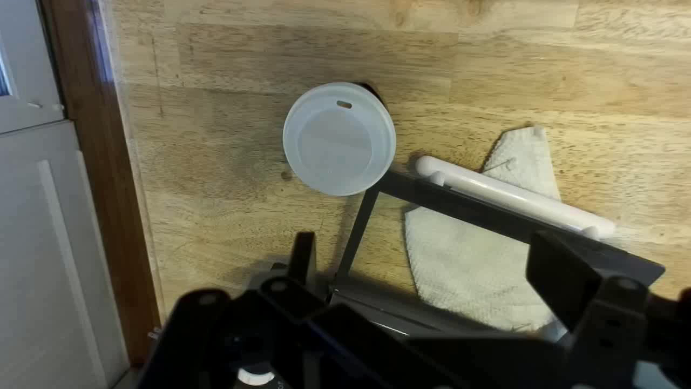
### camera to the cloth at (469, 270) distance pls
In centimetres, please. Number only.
43.6

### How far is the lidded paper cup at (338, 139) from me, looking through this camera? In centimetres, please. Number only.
30.3

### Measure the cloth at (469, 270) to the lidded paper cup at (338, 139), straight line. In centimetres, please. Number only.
23.1

